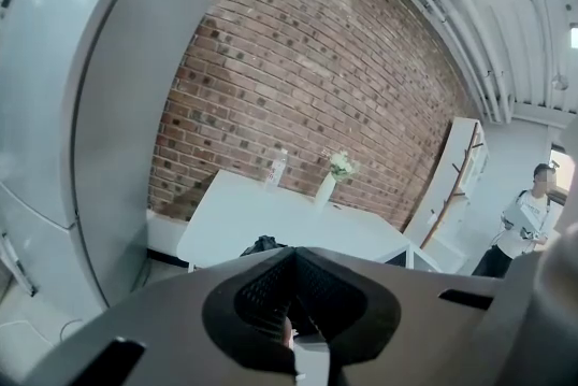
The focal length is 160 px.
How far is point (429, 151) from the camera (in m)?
1.259
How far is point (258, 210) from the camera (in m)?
0.594
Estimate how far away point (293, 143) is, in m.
0.877
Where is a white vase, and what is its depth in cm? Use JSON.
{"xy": [327, 187], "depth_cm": 84.4}
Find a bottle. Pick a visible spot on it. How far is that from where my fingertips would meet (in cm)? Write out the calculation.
Where the fingertips would meet: pixel (303, 244), depth ≈ 11.0 cm
Bottle: pixel (279, 165), depth ≈ 76.0 cm
Ahead = object depth - fingertip depth = 76.0 - 11.0 = 65.0 cm
Right of the fingertips ≈ -6.6 cm
Down from the fingertips ≈ -7.7 cm
Total distance = √(ahead² + right² + down²) = √(65.0² + (-6.6)² + (-7.7)²) = 65.8 cm
